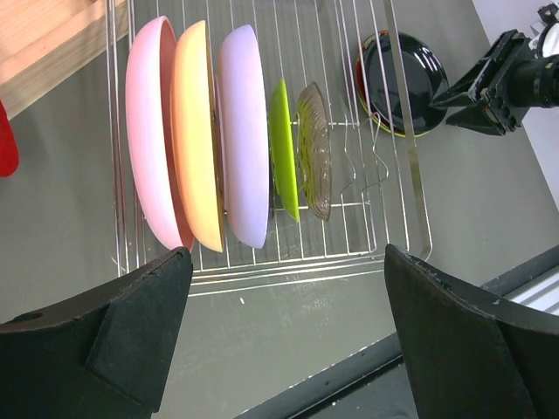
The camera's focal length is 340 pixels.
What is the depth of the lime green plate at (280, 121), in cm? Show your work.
Actual span ~ 12.1 cm
Edges: (275, 88), (288, 213)
Apparent span = sqrt((288 - 275)**2 + (213 - 88)**2) = 126 px
Depth = focal length * actual span / apparent span = 340 * 12.1 / 126 = 32.7 cm
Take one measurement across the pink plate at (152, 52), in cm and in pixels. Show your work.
Actual span ~ 15.8 cm
Edges: (146, 25), (165, 246)
Apparent span = sqrt((165 - 146)**2 + (246 - 25)**2) = 222 px
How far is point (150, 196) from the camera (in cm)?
22.6
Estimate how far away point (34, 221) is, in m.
0.36
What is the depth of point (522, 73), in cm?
40.4
